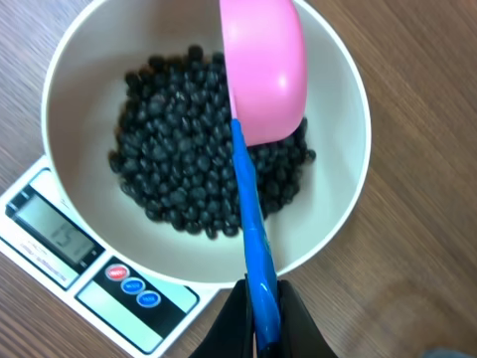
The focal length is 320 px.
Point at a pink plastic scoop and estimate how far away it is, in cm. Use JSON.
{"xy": [263, 39], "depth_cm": 12.2}
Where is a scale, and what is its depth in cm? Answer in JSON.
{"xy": [142, 308], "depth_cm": 22.5}
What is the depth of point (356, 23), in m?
0.309
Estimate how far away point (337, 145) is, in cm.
20.8
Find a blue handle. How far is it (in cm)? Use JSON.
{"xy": [261, 271], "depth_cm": 7.8}
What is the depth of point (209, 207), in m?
0.206
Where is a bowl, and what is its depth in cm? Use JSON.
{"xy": [122, 30], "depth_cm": 17.5}
